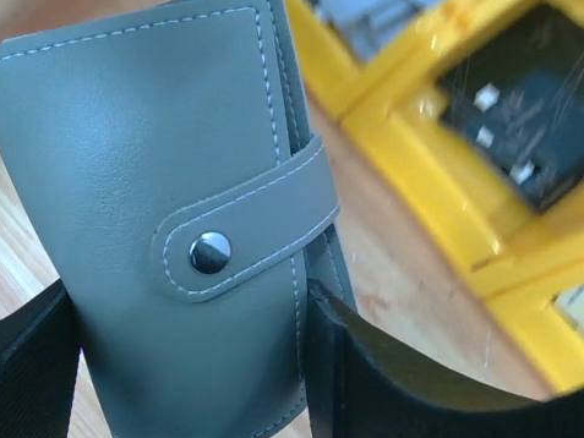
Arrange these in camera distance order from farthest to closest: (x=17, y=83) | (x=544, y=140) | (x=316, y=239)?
(x=544, y=140) > (x=316, y=239) > (x=17, y=83)

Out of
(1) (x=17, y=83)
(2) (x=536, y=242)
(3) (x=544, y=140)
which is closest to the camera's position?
(1) (x=17, y=83)

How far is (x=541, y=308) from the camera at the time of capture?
0.27 m

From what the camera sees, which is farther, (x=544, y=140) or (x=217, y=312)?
(x=544, y=140)

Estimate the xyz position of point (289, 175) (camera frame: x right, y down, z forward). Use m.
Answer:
(-0.001, -0.010, 0.118)

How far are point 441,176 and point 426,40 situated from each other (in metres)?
0.07

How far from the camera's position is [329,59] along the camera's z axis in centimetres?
28.2

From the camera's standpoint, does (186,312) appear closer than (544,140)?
Yes

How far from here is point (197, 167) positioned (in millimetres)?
110

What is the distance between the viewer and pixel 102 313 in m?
0.12

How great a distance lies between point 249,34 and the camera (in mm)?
111

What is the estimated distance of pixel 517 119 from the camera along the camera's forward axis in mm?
314

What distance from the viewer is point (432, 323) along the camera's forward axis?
0.32 metres

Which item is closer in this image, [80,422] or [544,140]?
[80,422]

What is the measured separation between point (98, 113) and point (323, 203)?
2.19 inches

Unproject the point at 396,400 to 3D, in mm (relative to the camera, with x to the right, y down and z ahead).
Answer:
(14, 25, 74)

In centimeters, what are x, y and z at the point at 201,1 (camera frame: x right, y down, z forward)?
(-1.9, -4.5, 10.7)

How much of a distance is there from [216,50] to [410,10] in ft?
0.79

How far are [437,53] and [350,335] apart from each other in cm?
18.7

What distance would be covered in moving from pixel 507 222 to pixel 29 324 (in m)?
0.28

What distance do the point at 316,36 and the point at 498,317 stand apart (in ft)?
0.57

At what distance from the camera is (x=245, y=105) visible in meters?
0.11

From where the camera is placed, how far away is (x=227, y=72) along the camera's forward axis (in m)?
0.11
